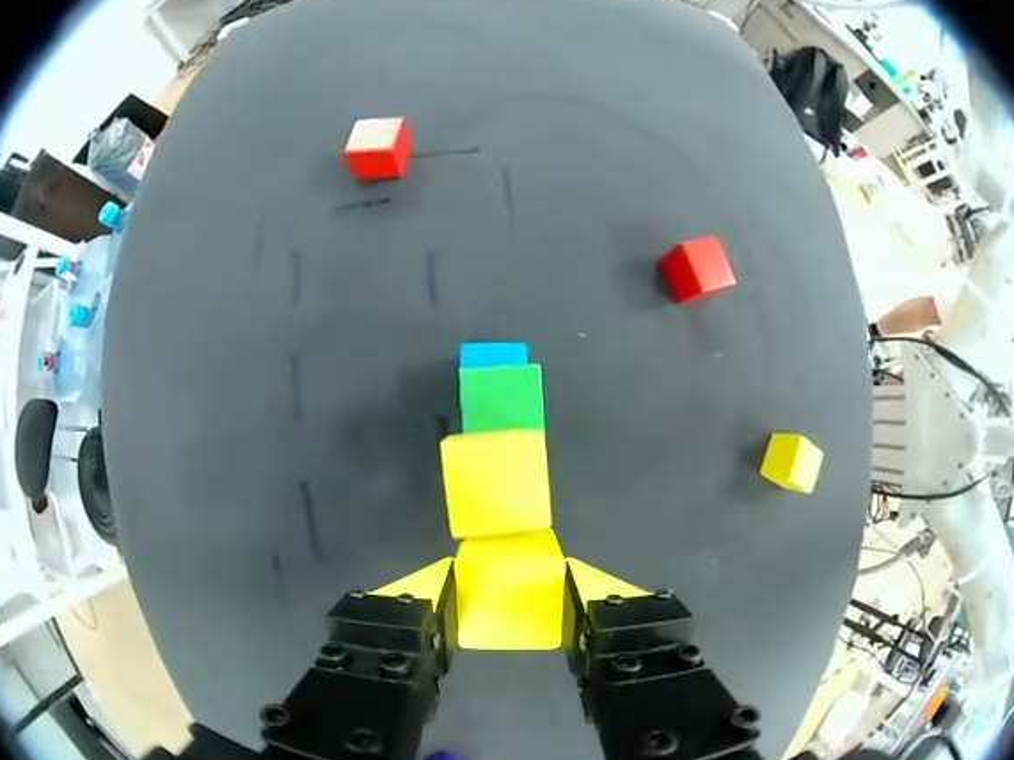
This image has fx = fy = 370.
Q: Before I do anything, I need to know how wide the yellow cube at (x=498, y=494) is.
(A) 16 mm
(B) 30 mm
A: B
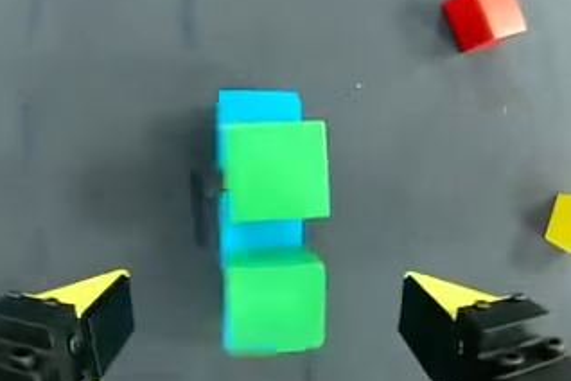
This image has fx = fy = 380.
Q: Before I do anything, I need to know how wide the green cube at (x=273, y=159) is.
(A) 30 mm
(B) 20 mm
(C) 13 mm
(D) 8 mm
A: A
